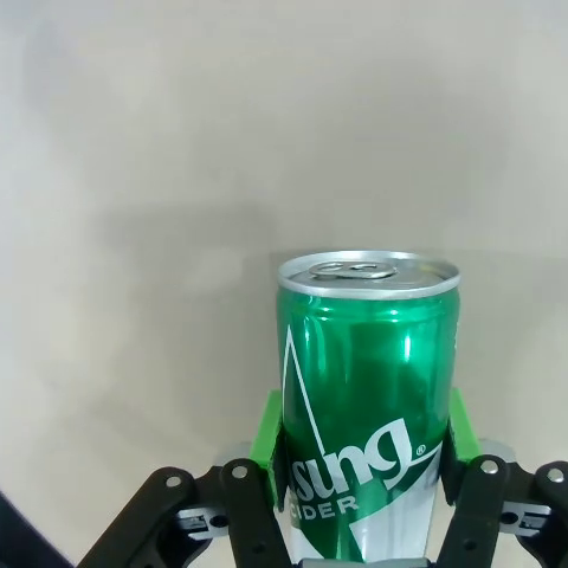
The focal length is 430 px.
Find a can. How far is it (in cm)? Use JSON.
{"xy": [366, 316], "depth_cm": 10.1}
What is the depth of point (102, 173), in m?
0.165
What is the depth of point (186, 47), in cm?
14.8
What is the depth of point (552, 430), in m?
0.181
